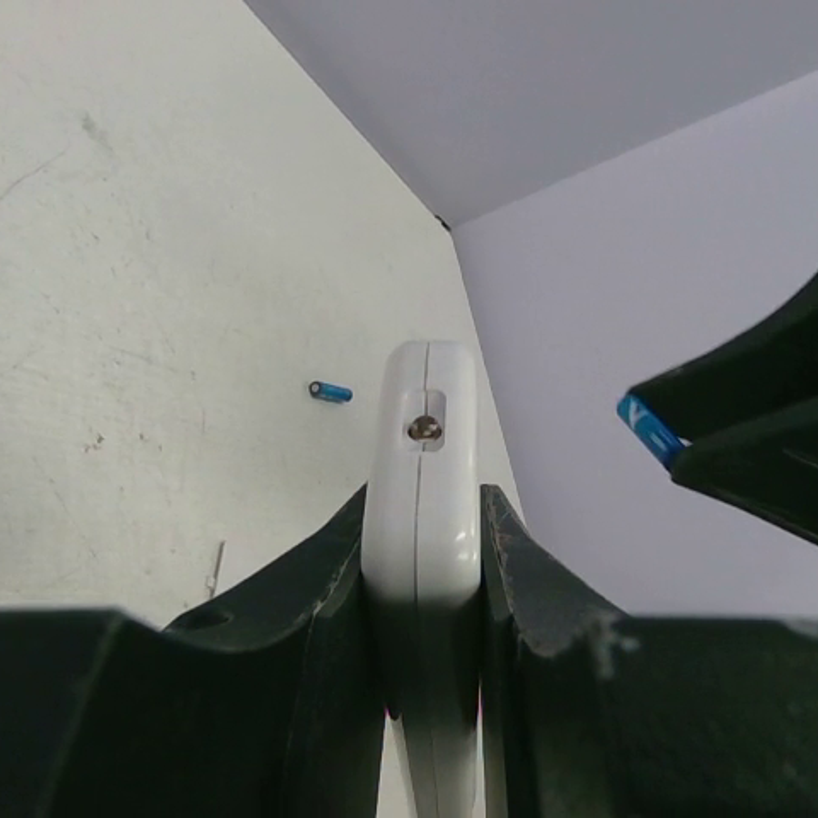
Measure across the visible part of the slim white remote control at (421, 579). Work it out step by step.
True size: about 1.5 cm
Opposite edges: (364, 581), (479, 578)
Size in pixels = sqrt((479 - 364)^2 + (581 - 578)^2) = 115 px
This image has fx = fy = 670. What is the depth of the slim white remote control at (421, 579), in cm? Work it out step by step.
Depth = focal length * true size / size in pixels = 670 * 1.5 / 115 = 8.7 cm
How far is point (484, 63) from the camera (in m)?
0.729
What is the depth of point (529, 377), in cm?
91.9
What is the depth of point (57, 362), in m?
0.278
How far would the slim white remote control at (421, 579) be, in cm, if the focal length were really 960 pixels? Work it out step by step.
Depth = focal length * true size / size in pixels = 960 * 1.5 / 115 = 12.5 cm
